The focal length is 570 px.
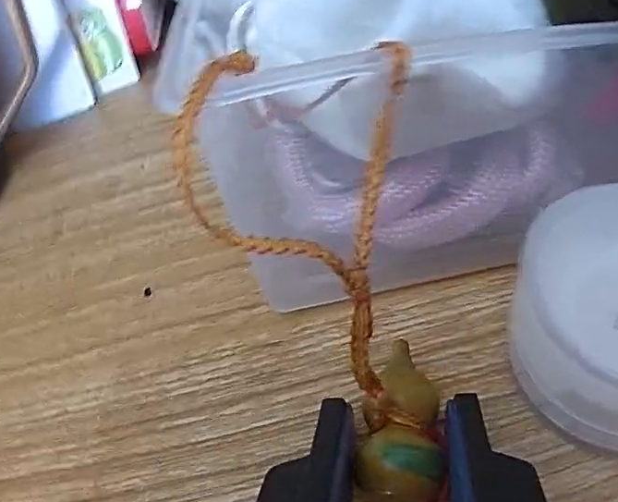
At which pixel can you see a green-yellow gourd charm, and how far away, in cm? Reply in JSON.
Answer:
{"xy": [400, 461], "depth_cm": 10.2}

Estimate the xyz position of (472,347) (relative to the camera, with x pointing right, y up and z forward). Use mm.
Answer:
(42, -25, 140)

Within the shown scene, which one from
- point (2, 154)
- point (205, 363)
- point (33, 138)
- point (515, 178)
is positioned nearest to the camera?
point (515, 178)

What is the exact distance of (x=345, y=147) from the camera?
0.115 m

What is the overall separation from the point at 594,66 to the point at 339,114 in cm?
5.4

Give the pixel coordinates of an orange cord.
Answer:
[370,194]

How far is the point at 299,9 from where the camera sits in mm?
134

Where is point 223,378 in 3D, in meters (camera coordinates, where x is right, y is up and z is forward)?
(-0.023, -0.033, 0.146)

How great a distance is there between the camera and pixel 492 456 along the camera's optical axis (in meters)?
0.090

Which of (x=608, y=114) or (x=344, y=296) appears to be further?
(x=344, y=296)

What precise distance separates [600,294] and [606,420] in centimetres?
2.7

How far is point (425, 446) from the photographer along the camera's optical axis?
0.104m

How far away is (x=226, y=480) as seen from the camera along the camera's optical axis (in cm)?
12.7

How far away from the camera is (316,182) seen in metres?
0.122

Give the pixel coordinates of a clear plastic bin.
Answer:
[589,44]

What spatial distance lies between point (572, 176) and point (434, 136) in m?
0.042

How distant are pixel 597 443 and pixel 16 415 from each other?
0.513 ft

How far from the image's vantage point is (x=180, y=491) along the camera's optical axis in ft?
0.415

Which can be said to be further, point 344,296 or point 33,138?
point 33,138

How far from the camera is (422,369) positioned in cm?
13.8
